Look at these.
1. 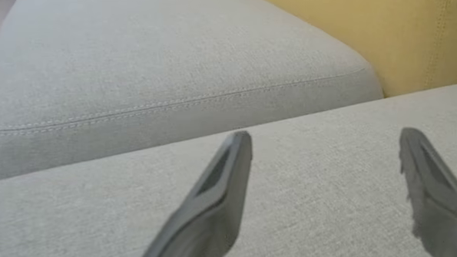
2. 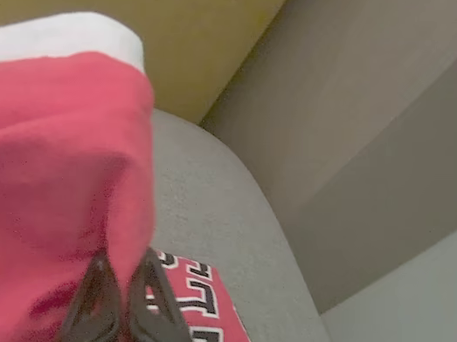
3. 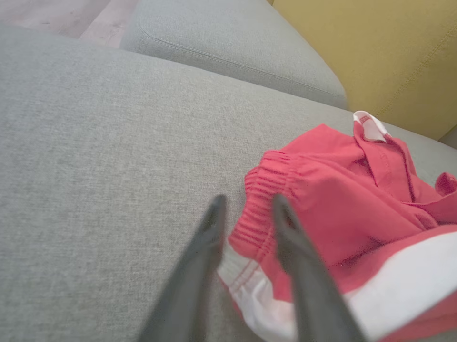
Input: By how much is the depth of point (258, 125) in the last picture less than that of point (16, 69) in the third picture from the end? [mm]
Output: 281 millimeters
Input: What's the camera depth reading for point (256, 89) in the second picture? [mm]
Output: 524 millimeters
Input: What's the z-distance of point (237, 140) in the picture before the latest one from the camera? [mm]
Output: 535 millimeters
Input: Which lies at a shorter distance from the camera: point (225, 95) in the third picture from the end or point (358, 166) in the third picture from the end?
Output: Point (358, 166) in the third picture from the end
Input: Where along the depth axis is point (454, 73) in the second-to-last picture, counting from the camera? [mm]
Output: 381 millimeters
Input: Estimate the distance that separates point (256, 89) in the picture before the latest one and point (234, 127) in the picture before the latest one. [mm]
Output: 49 millimeters
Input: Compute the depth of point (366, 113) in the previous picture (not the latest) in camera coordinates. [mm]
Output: 420 millimeters
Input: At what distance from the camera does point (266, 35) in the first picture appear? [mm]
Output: 601 millimeters
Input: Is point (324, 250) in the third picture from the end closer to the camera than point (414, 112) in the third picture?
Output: Yes
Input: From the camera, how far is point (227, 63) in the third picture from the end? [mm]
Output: 527 millimeters
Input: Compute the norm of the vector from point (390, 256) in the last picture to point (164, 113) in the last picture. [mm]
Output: 199 millimeters
